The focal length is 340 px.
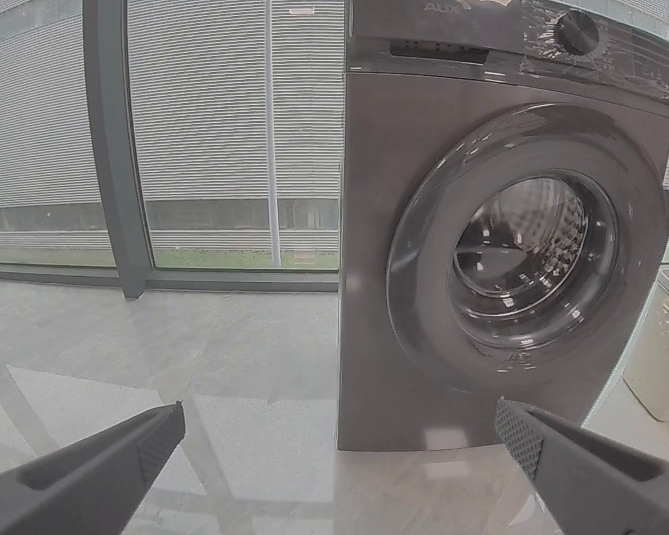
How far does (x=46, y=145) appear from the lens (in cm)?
104.8

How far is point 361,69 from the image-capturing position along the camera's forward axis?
1.131 ft

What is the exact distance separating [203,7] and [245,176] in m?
0.61

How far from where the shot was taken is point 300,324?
1.11 metres

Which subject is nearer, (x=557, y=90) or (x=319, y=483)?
(x=557, y=90)

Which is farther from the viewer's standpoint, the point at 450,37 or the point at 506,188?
the point at 506,188

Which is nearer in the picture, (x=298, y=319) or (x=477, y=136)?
(x=477, y=136)

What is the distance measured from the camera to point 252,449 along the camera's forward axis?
678 millimetres

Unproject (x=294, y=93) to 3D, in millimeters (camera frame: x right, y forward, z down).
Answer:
(-136, 1029, -582)

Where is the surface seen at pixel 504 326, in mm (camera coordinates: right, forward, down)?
(309, 572, 111)

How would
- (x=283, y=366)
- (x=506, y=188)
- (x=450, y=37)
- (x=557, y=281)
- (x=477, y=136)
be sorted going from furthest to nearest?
1. (x=283, y=366)
2. (x=557, y=281)
3. (x=506, y=188)
4. (x=477, y=136)
5. (x=450, y=37)

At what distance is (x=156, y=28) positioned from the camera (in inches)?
35.27

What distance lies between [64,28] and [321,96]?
3.377ft

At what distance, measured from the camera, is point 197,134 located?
108.2 cm

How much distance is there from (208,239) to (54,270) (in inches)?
32.55

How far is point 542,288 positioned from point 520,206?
7.67 inches

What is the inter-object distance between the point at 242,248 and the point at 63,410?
2.733ft

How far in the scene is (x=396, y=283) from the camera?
1.464 ft

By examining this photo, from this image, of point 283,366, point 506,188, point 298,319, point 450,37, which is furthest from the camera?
point 298,319

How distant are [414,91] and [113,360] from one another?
1056 mm

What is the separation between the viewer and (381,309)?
0.49m

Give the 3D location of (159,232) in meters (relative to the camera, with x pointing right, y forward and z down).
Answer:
(-0.708, 1.255, -0.132)

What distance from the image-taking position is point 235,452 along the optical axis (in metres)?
0.67
